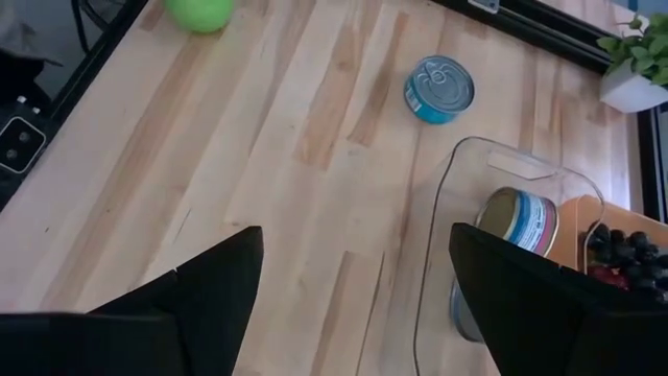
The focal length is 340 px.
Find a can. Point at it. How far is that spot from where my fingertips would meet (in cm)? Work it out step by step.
Where the fingertips would meet: pixel (365, 244), depth ≈ 10.9 cm
Can: pixel (439, 92), depth ≈ 42.7 cm
Ahead = object depth − fingertip depth = 42.7 − 10.9 = 31.8 cm
Right of the fingertips ≈ 12.5 cm
Down from the fingertips ≈ -13.7 cm
Distance = √(ahead² + right² + down²) = √(31.8² + 12.5² + (-13.7)²) = 36.8 cm
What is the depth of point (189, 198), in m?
0.35
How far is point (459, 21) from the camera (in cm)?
52.0
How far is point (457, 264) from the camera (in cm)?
10.2
